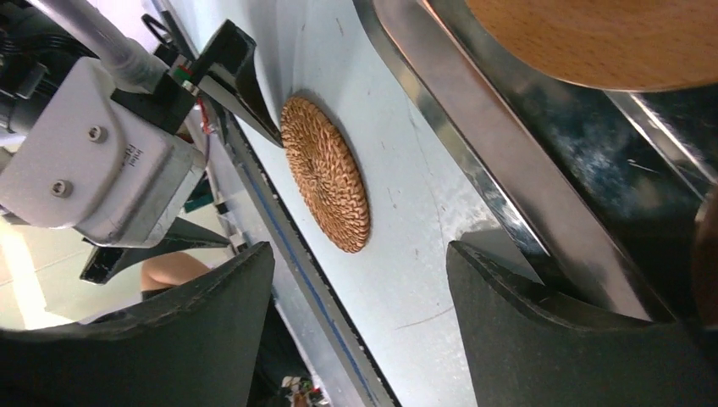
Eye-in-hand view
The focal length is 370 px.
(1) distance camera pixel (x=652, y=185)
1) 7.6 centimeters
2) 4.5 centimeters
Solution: 1
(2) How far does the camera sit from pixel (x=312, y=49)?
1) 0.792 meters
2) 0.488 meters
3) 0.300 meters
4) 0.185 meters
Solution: 4
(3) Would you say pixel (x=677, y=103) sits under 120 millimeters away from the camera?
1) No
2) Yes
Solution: 2
